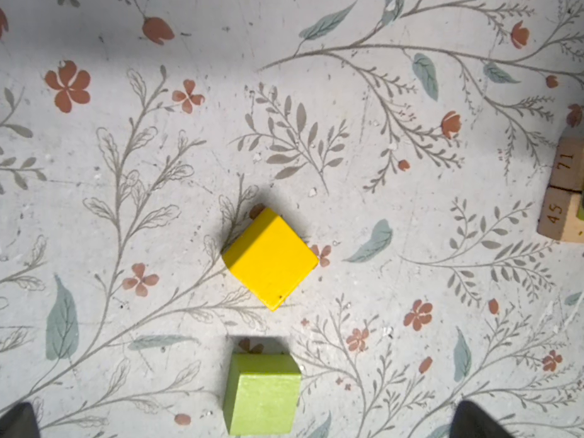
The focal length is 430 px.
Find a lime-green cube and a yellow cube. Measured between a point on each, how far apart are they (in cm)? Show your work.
Lime-green cube: pixel (260, 392), depth: about 19.2 cm
Yellow cube: pixel (269, 257), depth: about 18.1 cm
Offset across the image: about 5.9 cm
Depth offset = 19.2 - 18.1 = 1.1 cm
Total distance = sqrt(offset across the image^2 + depth offset^2) = sqrt(5.9^2 + 1.1^2) = 6.0 cm
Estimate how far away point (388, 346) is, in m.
0.225
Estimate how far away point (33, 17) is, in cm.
15.6
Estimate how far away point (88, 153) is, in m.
0.169
